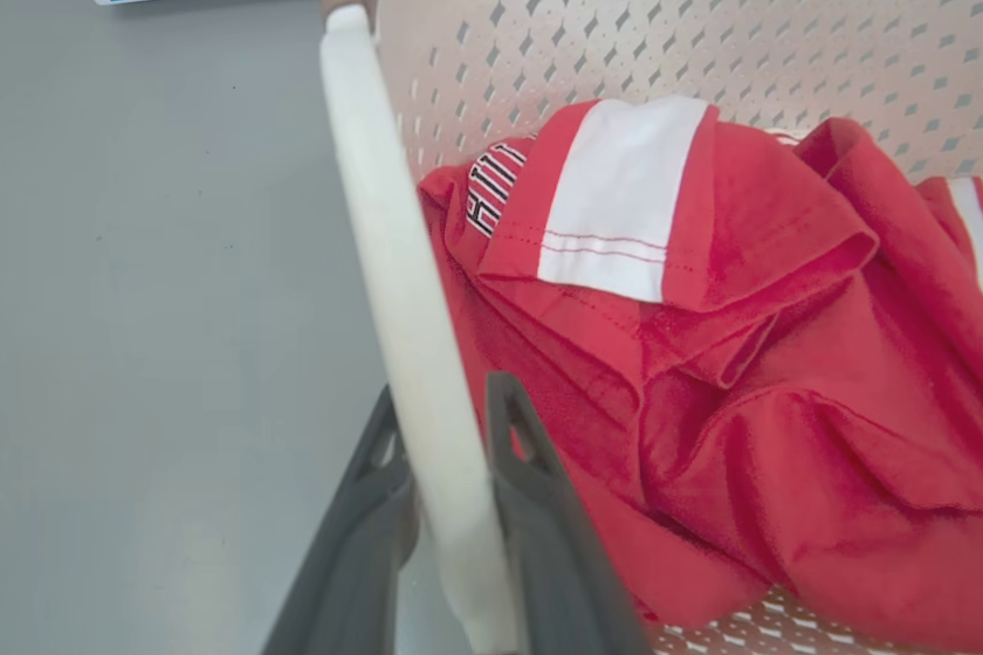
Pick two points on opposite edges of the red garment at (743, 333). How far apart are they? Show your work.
True size ≈ 14.9 cm
Edge pixels: (718, 617), (762, 133)
Size in the image = √((762 − 718)² + (617 − 133)²) = 486 px
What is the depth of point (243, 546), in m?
0.218
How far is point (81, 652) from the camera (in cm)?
20.1
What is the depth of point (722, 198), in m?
0.179
